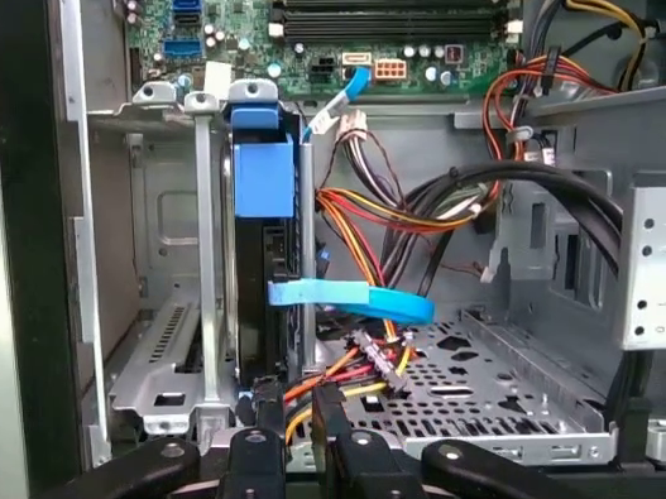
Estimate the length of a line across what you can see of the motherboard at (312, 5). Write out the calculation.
Physical size ≈ 23.8 cm
Opposite edges: (125, 5), (518, 5)
Size in pixels = 518 - 125 = 393 px
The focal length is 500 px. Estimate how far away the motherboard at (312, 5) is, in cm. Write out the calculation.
Depth = focal length × physical size / size in pixels = 500 × 23.8 / 393 = 30.3 cm
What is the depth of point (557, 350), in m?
0.28
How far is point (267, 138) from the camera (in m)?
0.18
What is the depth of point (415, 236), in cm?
28.7
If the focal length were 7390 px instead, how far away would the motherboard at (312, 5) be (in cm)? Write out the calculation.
Depth = focal length × physical size / size in pixels = 7390 × 23.8 / 393 = 447.5 cm
